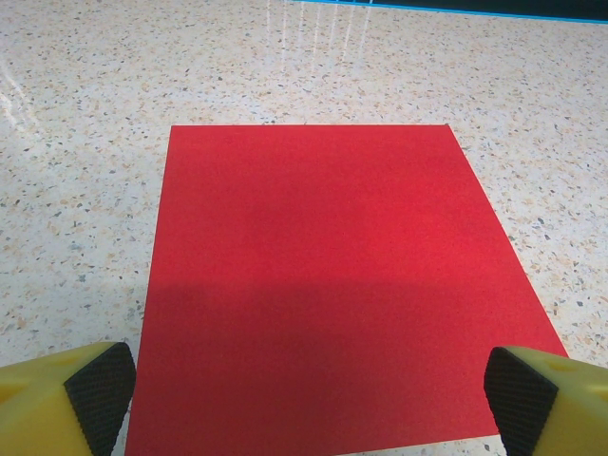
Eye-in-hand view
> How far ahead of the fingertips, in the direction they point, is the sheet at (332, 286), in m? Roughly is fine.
0.08 m
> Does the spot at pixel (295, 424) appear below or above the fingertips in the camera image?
below
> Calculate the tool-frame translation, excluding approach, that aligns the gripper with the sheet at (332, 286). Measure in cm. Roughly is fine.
right by 1 cm, down by 3 cm
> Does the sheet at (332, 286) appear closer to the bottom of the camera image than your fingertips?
no
